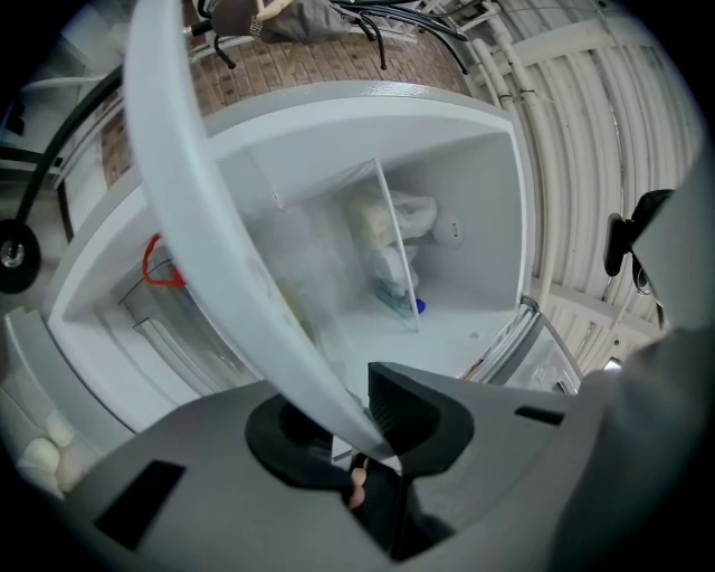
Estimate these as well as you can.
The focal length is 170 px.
- Is the spot at (284, 146) nearer to the camera than the spot at (456, 140), or the other way round?
= spot at (284, 146)
- I'd like to know the distance between the spot at (341, 232) and the spot at (317, 202). (in m) Digits only.
= 0.124
- Can you tell how far the spot at (317, 202) is from the camera? (in m) Digits only.
= 0.493
- The spot at (491, 356) — depth? (in m) Digits only.
= 0.283
- Is the camera closer to the spot at (488, 285) than to the spot at (341, 232)? (Y/N)
= Y
- Depth estimate for the spot at (447, 199), please. (in m) Digits only.
= 0.389
- Judging from the image, how far is the spot at (488, 285) from the spot at (456, 140)? (in m) Digits only.
= 0.361
